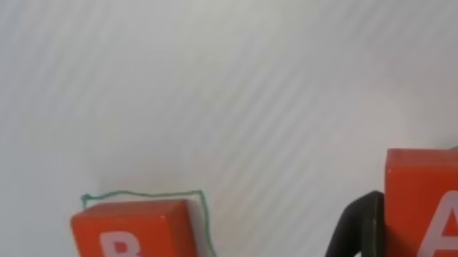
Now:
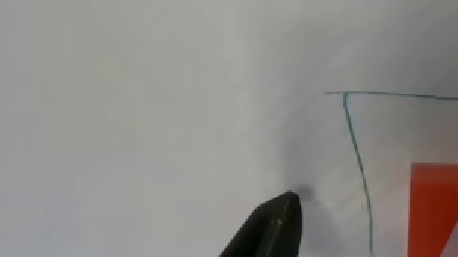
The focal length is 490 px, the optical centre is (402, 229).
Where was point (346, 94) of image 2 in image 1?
out of view
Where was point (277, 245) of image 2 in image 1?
on the gripper
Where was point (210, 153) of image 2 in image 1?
out of view
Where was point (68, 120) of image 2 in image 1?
out of view
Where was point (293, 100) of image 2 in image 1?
out of view
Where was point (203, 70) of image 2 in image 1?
out of view
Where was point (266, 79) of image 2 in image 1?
out of view
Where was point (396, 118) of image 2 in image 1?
out of view
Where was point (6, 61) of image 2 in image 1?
out of view
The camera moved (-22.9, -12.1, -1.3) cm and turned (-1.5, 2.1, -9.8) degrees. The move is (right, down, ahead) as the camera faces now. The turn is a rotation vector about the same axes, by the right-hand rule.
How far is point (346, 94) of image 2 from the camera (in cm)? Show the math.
In image 1: out of view, so can't triangulate
Depth by eye ≈ 12.0 cm
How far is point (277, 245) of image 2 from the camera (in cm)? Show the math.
In image 1: it moves with the camera, so can't triangulate
Depth by eye ≈ 10.1 cm
